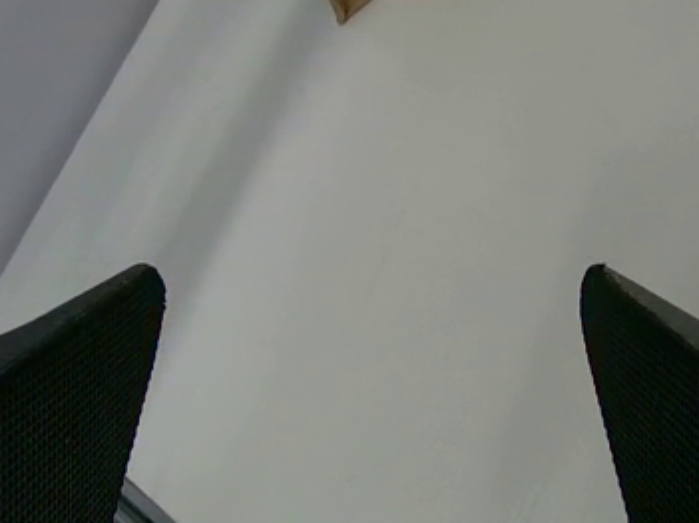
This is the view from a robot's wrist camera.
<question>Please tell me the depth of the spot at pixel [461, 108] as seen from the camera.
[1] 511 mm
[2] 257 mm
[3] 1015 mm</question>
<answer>[1] 511 mm</answer>
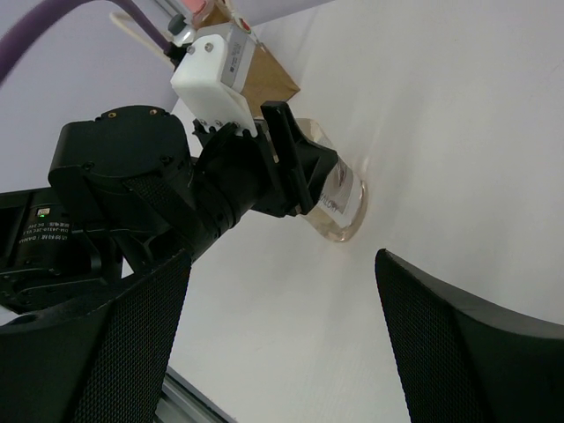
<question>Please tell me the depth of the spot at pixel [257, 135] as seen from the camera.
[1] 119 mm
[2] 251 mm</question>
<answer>[2] 251 mm</answer>
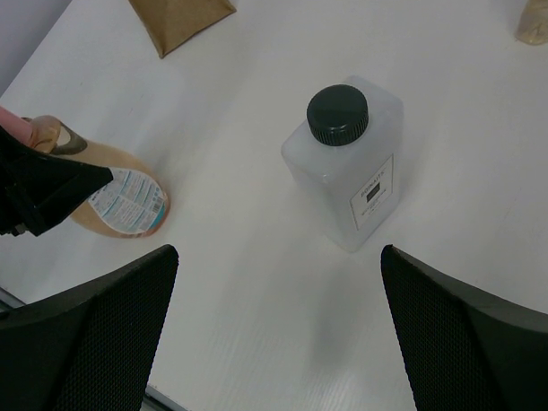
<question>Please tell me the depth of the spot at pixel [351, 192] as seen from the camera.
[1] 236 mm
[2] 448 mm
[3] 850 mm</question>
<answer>[1] 236 mm</answer>
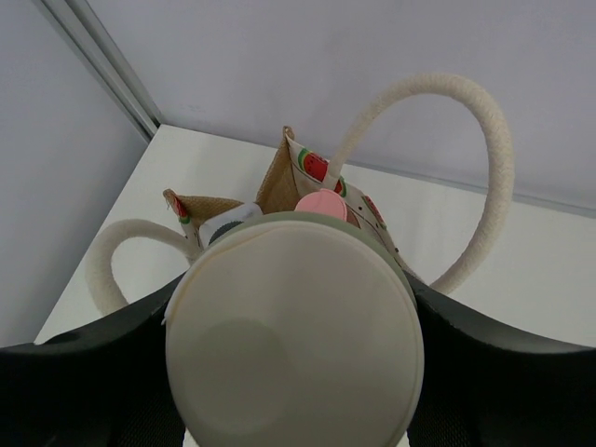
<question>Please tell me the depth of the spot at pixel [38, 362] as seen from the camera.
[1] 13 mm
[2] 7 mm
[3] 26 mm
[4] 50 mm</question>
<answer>[4] 50 mm</answer>
